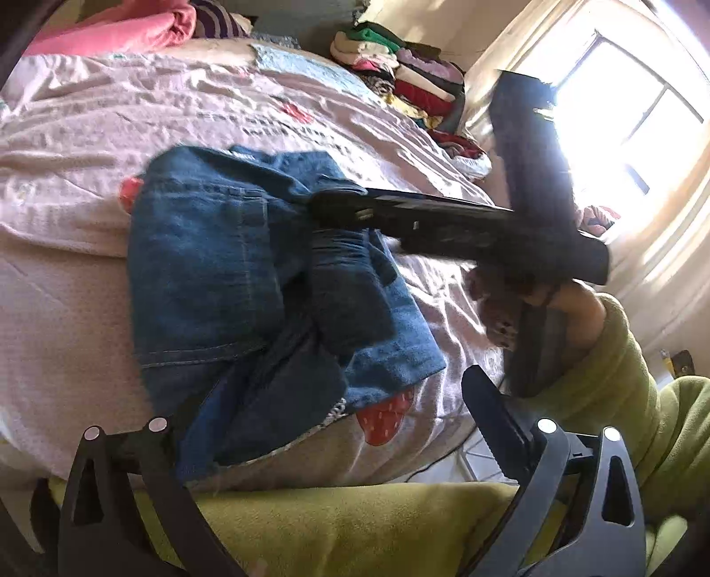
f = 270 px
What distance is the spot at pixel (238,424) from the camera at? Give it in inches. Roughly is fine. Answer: roughly 4 in
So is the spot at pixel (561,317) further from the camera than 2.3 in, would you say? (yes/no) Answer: yes
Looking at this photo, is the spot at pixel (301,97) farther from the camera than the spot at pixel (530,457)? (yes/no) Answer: yes
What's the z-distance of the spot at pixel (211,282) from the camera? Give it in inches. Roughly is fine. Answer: roughly 4 in
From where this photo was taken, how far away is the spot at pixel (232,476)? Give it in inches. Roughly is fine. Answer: roughly 5 in
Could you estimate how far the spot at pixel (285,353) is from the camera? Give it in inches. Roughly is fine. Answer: roughly 5 in
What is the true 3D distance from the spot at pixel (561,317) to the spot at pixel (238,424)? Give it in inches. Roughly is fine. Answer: roughly 7 in
